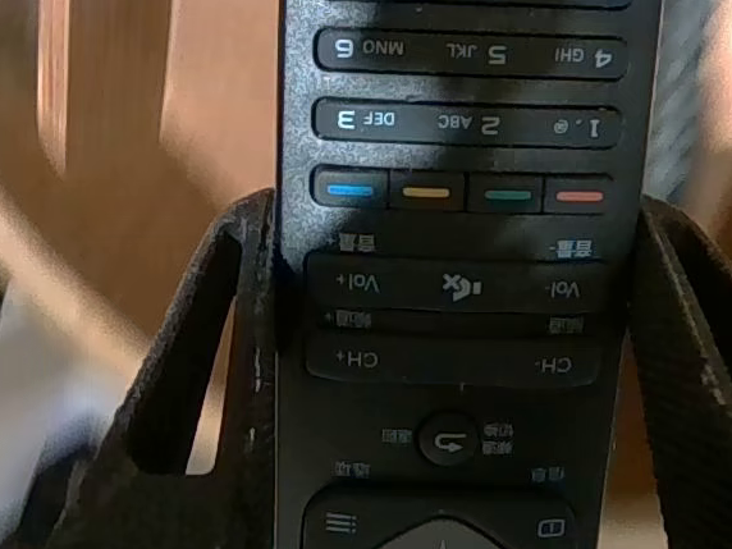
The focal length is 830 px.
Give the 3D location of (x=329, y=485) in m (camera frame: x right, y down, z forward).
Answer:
(-0.004, 0.024, 0.098)

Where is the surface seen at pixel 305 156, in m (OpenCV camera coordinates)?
(-0.007, -0.013, 0.091)

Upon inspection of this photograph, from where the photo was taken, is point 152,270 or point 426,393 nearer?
point 426,393

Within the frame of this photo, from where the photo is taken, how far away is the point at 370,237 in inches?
3.62

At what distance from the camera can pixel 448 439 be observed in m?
0.097

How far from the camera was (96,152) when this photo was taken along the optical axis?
302 mm

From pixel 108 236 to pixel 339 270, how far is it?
21.1cm

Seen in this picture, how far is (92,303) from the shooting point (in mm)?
264

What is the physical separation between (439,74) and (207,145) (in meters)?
0.268

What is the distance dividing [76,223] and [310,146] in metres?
0.209

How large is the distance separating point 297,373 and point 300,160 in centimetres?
2.4

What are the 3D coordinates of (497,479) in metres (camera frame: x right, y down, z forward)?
(0.015, 0.024, 0.099)

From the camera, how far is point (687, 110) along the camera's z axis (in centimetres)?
27.1

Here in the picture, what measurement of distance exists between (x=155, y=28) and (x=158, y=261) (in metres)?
0.099

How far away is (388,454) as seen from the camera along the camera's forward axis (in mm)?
98

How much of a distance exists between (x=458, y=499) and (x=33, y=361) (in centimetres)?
28.8

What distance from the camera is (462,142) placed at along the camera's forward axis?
0.294 feet

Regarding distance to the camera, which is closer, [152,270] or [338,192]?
[338,192]

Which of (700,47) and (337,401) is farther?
(700,47)

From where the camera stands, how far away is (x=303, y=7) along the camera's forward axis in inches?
3.45

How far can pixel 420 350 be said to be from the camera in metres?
0.095
